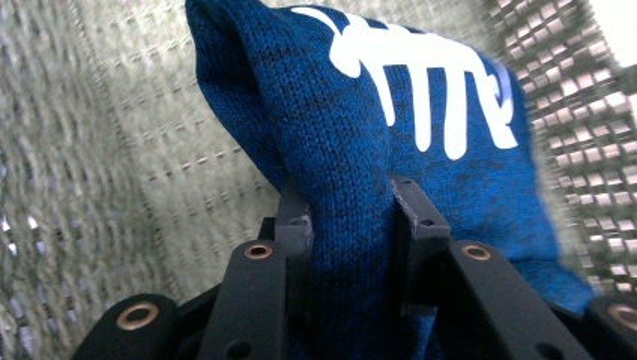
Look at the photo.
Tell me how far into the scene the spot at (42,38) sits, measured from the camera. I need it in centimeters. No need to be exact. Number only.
16
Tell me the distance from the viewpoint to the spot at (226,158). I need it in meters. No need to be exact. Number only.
0.20
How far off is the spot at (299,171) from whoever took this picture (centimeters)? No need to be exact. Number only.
9
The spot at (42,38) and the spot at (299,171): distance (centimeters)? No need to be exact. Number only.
16
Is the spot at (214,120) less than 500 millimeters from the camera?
yes
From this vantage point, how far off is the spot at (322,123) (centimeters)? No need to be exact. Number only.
8
